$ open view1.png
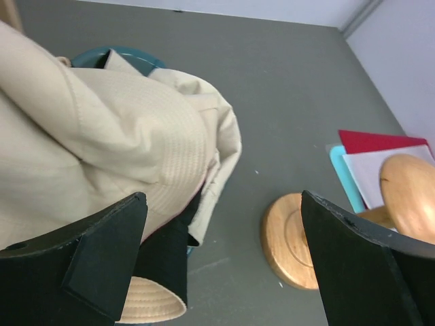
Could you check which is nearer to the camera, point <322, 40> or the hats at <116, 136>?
the hats at <116, 136>
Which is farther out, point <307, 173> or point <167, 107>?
point <307, 173>
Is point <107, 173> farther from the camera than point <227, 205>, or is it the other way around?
point <227, 205>
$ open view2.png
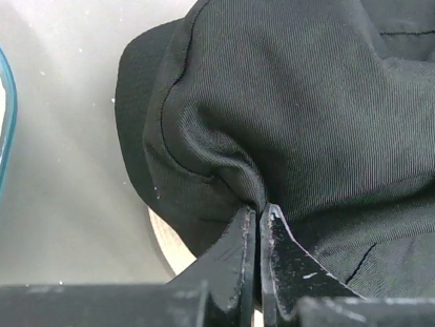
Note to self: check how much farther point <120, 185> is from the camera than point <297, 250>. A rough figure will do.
roughly 10 inches
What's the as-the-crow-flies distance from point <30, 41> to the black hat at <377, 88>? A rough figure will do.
roughly 12 inches
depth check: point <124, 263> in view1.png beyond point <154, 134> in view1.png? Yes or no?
no
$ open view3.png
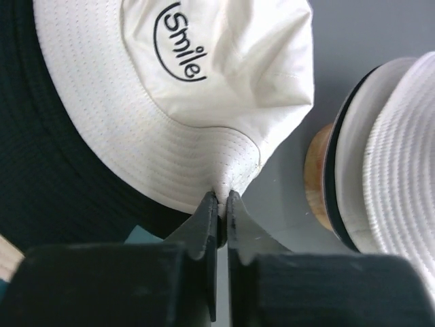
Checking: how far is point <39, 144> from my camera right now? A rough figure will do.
roughly 7 inches
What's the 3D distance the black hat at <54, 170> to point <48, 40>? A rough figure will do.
roughly 4 inches
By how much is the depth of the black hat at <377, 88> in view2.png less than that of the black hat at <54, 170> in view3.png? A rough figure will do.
2 inches
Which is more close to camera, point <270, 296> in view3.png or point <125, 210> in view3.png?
point <270, 296> in view3.png
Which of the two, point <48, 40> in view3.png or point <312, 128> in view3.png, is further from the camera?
point <312, 128> in view3.png
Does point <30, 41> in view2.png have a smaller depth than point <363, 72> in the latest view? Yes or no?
yes
